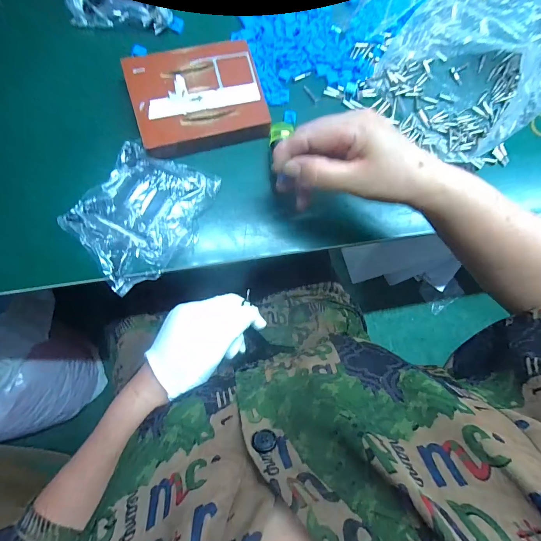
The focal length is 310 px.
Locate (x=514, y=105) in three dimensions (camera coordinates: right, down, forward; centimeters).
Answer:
(31.3, -21.2, 40.0)

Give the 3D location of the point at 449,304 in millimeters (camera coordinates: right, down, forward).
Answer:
(671, 129, 1166)

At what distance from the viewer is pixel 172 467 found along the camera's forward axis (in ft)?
0.71

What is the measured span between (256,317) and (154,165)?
200 mm

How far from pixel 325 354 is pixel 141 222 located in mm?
234

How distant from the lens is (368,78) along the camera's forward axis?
0.39 m

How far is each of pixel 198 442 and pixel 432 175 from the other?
0.903ft

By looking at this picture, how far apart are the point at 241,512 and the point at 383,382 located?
5.14 inches

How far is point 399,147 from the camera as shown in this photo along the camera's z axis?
24.1 cm

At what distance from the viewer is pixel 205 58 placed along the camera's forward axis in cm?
33.9

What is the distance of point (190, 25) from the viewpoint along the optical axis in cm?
36.9

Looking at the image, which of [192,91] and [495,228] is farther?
[192,91]

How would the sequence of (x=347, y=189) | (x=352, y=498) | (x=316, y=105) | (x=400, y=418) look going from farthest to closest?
1. (x=316, y=105)
2. (x=347, y=189)
3. (x=400, y=418)
4. (x=352, y=498)

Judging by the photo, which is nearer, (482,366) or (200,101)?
(482,366)

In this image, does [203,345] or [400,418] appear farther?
[203,345]

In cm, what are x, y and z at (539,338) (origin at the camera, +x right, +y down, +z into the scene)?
(22.5, 5.7, 26.0)

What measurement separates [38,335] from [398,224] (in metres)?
0.79

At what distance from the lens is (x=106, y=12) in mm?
342

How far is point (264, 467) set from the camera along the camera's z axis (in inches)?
7.51

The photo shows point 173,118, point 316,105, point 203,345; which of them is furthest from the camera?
point 316,105

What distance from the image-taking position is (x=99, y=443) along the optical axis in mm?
290

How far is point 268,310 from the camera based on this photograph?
1.652ft

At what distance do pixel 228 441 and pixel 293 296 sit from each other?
32.6 cm
